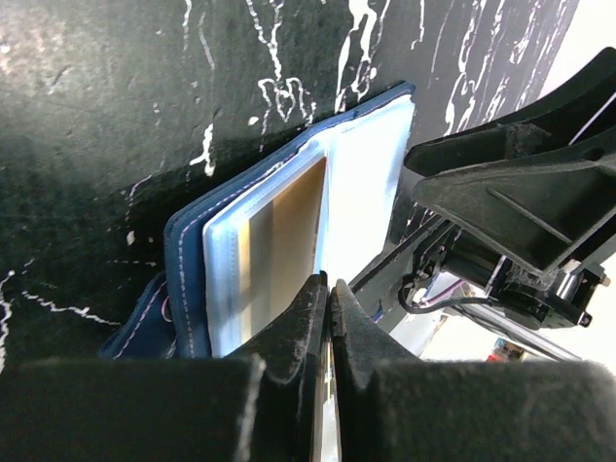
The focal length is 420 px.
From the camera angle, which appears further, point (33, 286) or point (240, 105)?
point (240, 105)

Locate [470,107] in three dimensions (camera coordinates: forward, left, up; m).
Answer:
(0.321, -0.127, 0.097)

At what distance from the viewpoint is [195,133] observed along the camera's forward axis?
0.117 metres

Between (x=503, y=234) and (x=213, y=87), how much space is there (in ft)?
0.548

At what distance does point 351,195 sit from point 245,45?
0.308 feet

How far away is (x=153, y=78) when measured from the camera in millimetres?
100

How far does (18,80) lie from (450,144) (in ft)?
0.650

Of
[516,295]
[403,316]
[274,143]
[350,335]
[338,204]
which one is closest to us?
[350,335]

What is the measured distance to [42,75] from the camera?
0.082m

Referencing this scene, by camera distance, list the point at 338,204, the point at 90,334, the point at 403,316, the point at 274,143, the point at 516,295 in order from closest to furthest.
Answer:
the point at 90,334 → the point at 274,143 → the point at 338,204 → the point at 516,295 → the point at 403,316

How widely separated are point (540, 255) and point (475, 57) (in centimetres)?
14.8

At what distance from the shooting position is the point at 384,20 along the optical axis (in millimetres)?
168

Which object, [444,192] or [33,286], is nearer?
[33,286]

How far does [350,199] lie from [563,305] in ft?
0.990

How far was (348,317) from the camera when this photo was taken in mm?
104

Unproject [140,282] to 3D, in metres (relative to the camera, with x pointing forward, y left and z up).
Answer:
(0.126, 0.049, -0.015)

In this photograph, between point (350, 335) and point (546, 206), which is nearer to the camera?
point (350, 335)

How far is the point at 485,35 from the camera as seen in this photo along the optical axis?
0.273 m

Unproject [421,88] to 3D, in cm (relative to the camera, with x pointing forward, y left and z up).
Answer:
(22.9, -6.3, 7.9)

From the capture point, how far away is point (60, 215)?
97 mm

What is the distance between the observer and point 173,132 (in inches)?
4.38

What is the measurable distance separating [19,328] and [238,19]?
9.3 cm

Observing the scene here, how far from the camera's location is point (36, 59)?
0.262 feet
